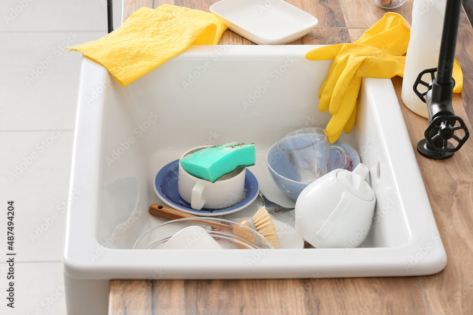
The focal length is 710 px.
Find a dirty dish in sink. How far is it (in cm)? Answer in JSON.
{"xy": [217, 234], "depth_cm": 102.1}
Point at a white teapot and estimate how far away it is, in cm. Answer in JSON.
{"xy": [337, 209], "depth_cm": 99.0}
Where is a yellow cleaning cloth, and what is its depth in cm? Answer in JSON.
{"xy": [151, 39], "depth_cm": 123.7}
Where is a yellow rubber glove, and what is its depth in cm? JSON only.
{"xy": [362, 64], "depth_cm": 115.9}
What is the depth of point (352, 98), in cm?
117.6
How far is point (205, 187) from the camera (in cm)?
112.2
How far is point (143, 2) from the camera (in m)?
1.385
